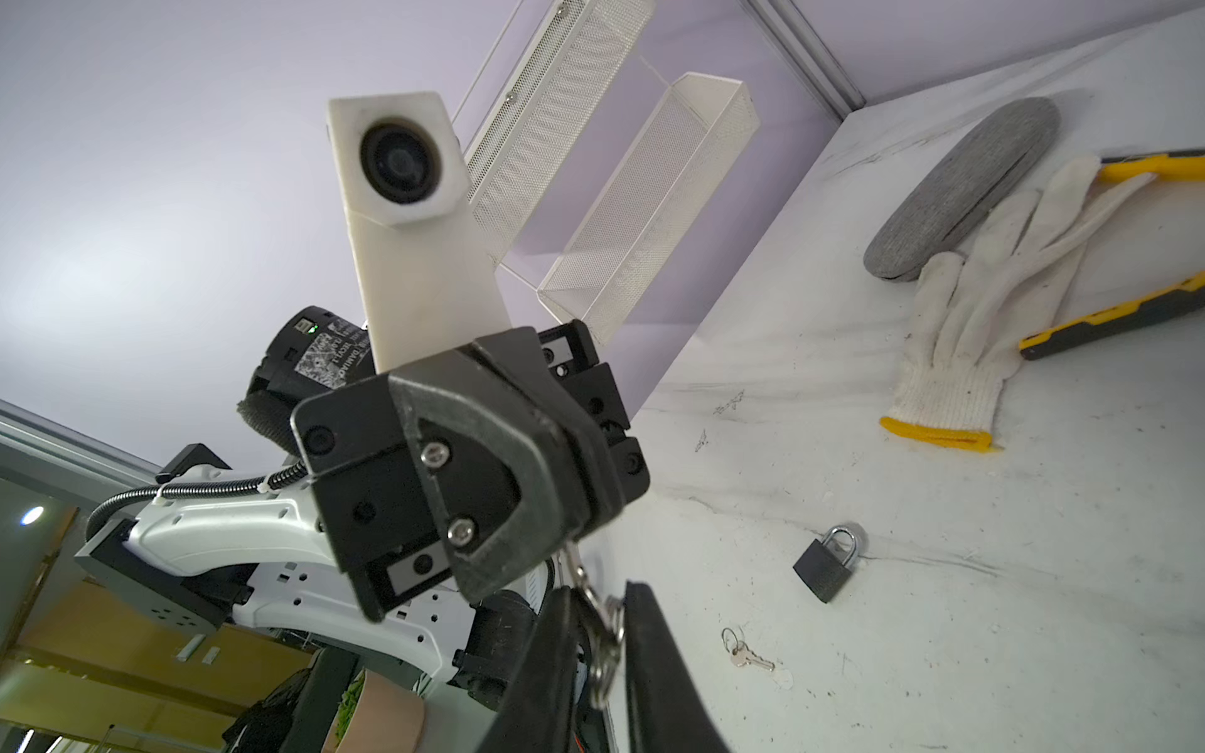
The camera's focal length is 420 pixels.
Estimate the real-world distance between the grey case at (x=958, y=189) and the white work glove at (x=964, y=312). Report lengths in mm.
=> 107 mm
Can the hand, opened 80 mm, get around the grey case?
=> Yes
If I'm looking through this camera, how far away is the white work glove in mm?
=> 307 mm
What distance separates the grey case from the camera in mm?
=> 343 mm
